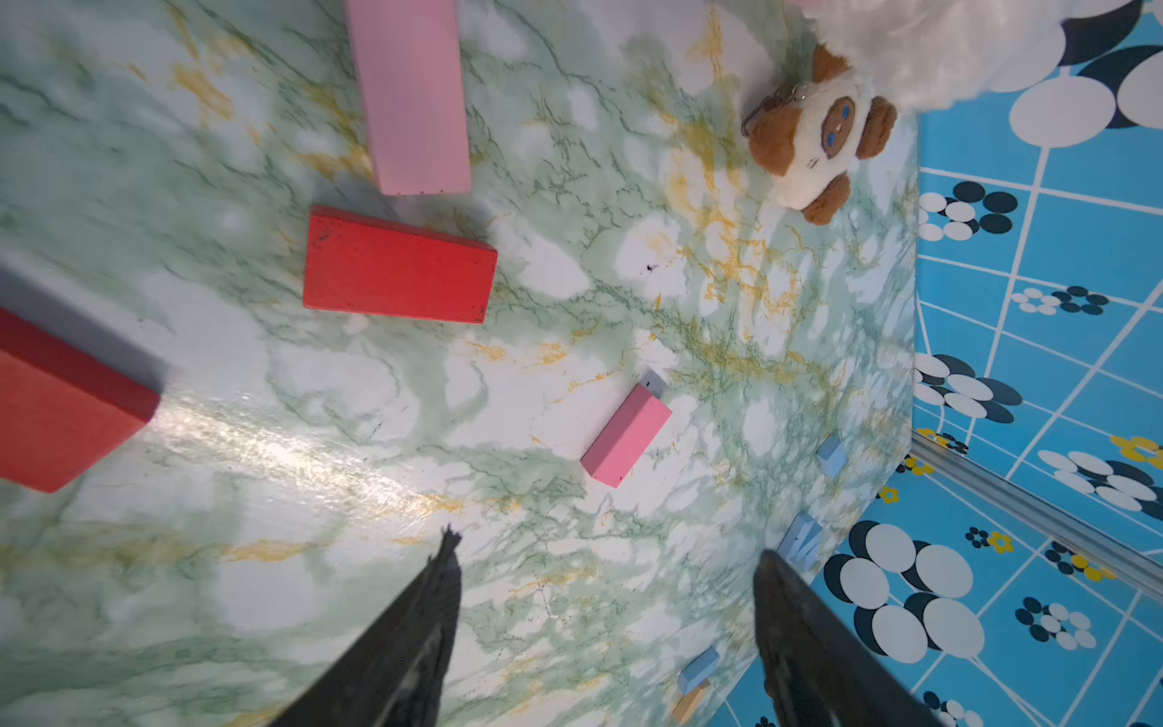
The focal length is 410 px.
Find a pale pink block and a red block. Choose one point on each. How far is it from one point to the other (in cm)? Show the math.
Pale pink block: at (406, 36), depth ≈ 12.0 cm
Red block: at (381, 268), depth ≈ 14.2 cm
Difference across the image ≈ 6.3 cm
Depth difference = 14.2 − 12.0 = 2.2 cm
Straight-line distance = √(difference across the image² + depth difference²) = √(6.3² + 2.2²) = 6.7 cm
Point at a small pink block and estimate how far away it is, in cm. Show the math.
Location: (627, 435)
Edge pixels: (595, 478), (655, 397)
Span in the image = √((655 − 595)² + (478 − 397)²) = 101 px
Real span ≈ 6.2 cm
Distance = focal length × real span ÷ span in the image = 410 × 6.2 ÷ 101 = 25.2 cm
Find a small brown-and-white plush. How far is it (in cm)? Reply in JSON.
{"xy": [830, 127], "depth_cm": 22.3}
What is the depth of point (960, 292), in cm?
48.7
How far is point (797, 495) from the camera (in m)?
0.524
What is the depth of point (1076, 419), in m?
0.513
